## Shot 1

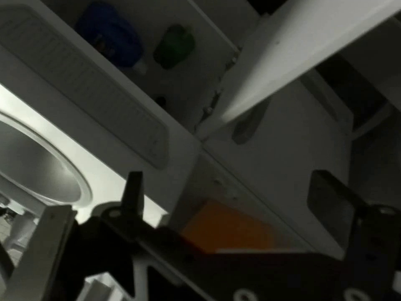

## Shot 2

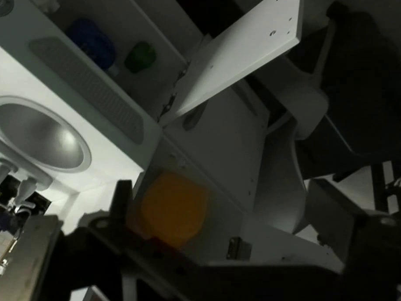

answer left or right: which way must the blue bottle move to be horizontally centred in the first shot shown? right
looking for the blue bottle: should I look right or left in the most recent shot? left
